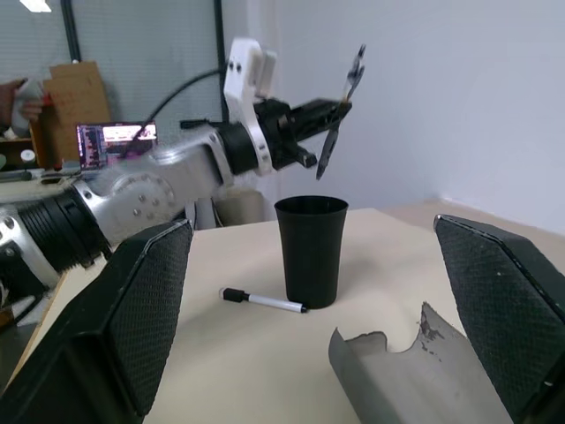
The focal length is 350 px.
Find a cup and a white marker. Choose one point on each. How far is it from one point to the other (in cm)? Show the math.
Cup: at (320, 252), depth: about 36.8 cm
White marker: at (232, 295), depth: about 40.4 cm
Offset across the image: about 11.3 cm
Depth offset = 40.4 - 36.8 = 3.6 cm
Total distance = sqrt(offset across the image^2 + depth offset^2) = sqrt(11.3^2 + 3.6^2) = 11.9 cm
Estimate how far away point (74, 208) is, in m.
0.241
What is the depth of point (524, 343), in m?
0.065
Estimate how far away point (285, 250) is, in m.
0.383
